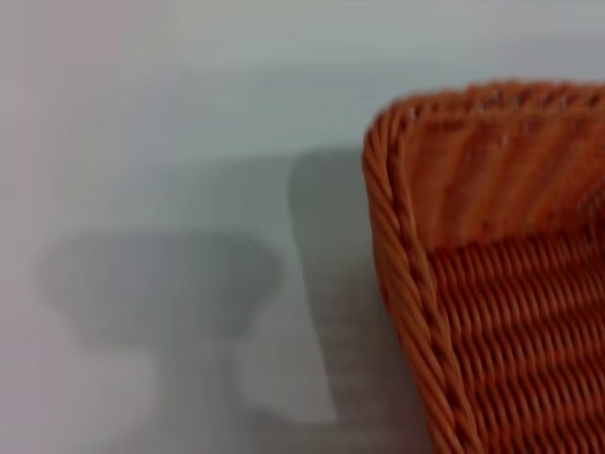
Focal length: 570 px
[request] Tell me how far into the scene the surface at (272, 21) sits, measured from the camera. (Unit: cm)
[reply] 37.9 cm
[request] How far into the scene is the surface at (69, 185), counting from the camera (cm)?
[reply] 30.4 cm
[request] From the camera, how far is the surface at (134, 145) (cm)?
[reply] 32.1 cm
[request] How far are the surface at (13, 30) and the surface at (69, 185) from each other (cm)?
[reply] 11.1 cm
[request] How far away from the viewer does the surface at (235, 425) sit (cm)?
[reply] 27.1 cm
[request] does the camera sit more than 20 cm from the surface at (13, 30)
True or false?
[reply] true
